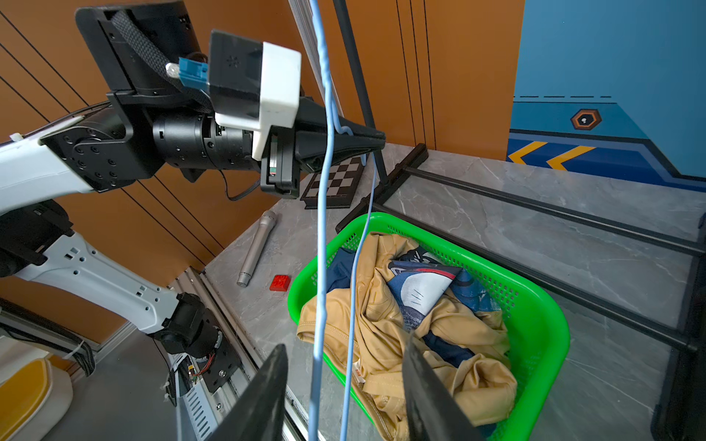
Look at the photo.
<question>Does the end effector have to travel left to line up with the green basket at column 533, row 316? Write 1 for yes and 0 for no.</question>
<answer>0</answer>
<question>How far forward of the tool tip is the green basket at column 533, row 316, along the tool axis? [cm]</question>
<answer>Roughly 18.5 centimetres.</answer>
